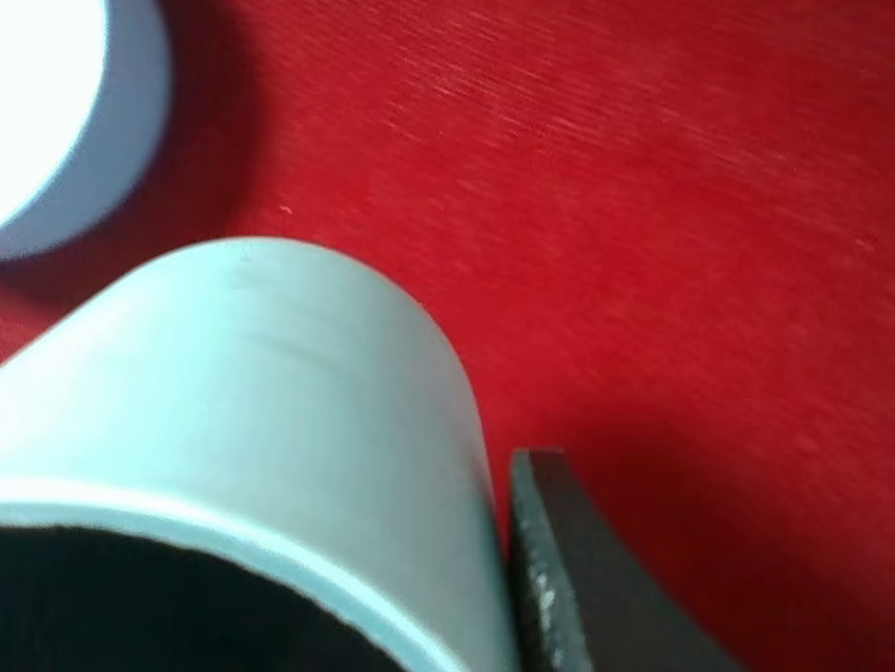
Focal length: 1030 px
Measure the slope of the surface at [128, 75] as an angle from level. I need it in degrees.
86
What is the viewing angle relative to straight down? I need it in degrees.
8
